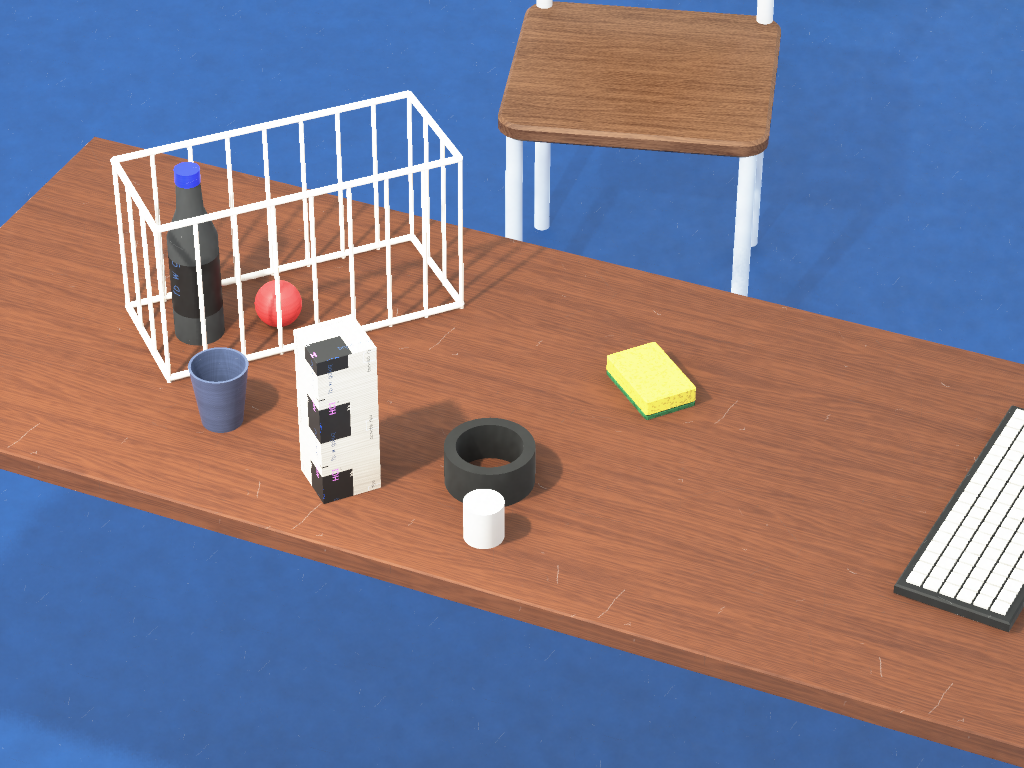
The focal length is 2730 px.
The distance from the cup at x=219, y=387 to the spot at x=548, y=252 is 0.5 metres.
The camera is separated from the cup at x=219, y=387 by 3.1 metres.
The spot at x=548, y=252 is at a depth of 3.4 metres.
Taking depth into account, the cylinder at x=483, y=518 and the bottle at x=187, y=263 are 0.5 metres apart.
Measured point to point, the spot at x=589, y=602 and the box at x=338, y=408 are 0.3 metres apart.
